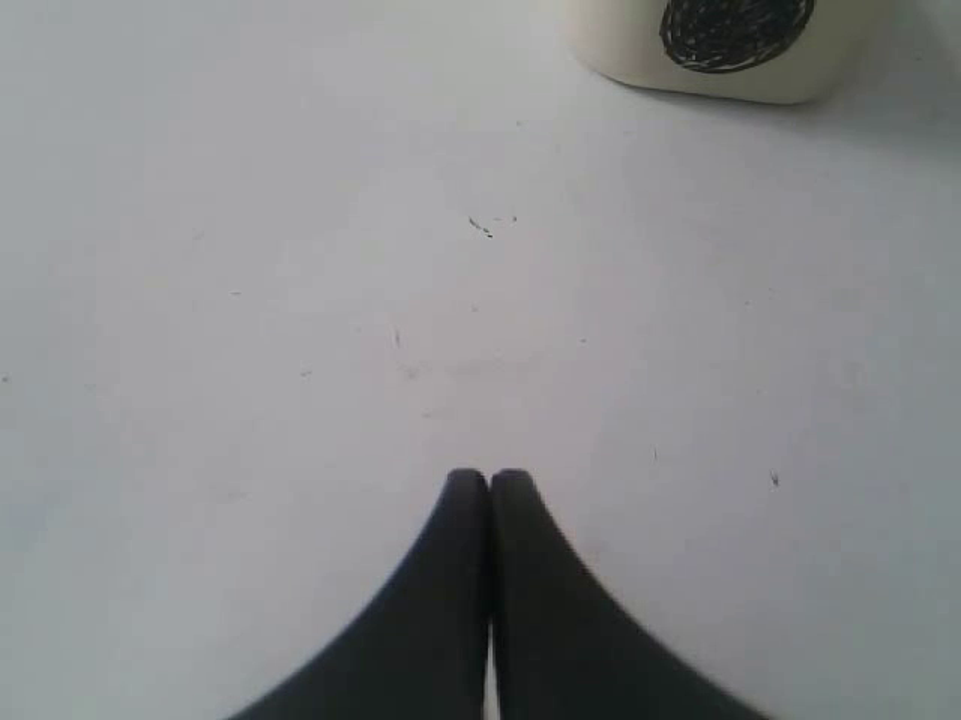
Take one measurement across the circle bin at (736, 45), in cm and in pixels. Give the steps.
Actual span ≈ 13.7 cm
Edges: (575, 51), (855, 51)
Span in pixels = 855 − 575 = 280 px
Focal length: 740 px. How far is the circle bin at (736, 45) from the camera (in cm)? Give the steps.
Distance from the camera = focal length × actual span / span in pixels = 740 × 13.7 / 280 = 36.2 cm
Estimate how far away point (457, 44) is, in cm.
40.2
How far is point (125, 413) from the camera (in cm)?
24.3
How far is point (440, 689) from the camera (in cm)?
6.3
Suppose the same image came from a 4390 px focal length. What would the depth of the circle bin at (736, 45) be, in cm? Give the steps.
Distance from the camera = focal length × actual span / span in pixels = 4390 × 13.7 / 280 = 214.8 cm
